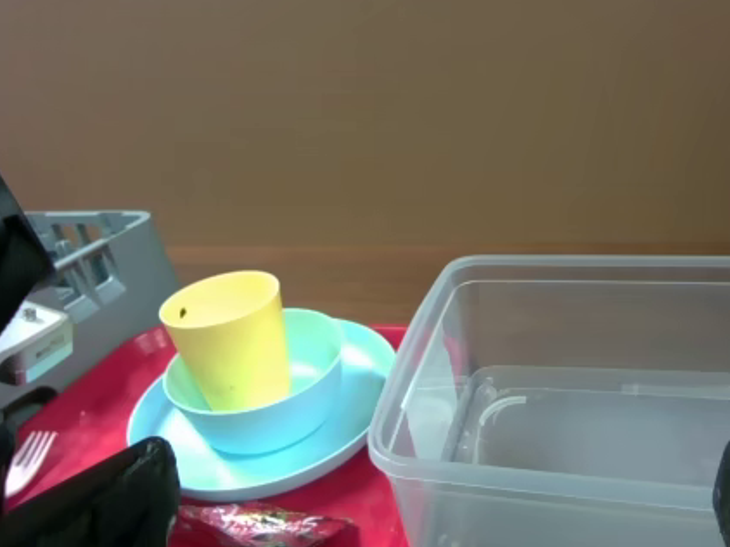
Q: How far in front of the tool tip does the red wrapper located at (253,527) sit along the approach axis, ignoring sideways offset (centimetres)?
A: 13.3
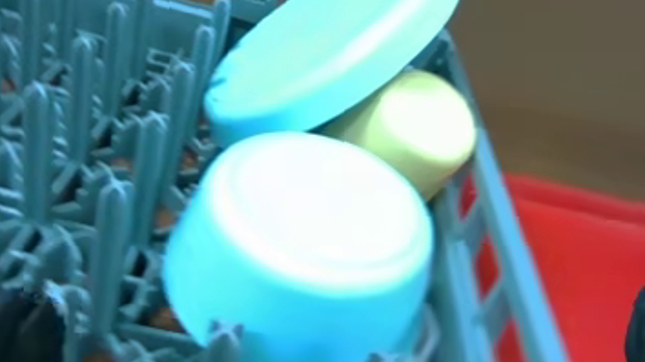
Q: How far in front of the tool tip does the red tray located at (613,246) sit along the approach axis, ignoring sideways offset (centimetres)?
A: 26.2
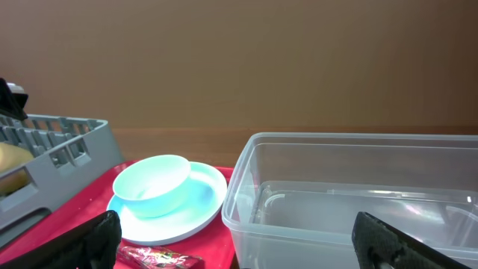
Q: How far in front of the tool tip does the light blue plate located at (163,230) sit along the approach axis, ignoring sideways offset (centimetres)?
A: 16.5
